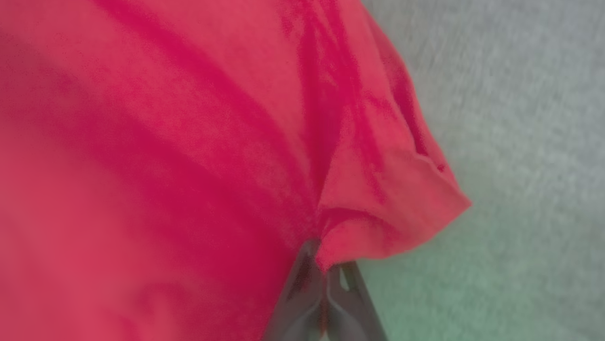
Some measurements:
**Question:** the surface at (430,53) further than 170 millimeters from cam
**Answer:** no

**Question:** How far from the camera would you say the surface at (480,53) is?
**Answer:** Somewhere near 111 millimeters.

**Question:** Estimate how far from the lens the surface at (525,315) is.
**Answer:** 107 millimeters.

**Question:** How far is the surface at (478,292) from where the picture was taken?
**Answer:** Its depth is about 107 millimeters.

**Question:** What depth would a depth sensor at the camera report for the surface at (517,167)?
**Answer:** I'd say 108 millimeters.

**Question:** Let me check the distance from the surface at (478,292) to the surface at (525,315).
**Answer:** About 19 millimeters apart.

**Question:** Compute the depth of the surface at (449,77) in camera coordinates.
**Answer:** Approximately 111 millimeters.

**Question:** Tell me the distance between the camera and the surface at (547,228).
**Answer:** Approximately 107 millimeters.

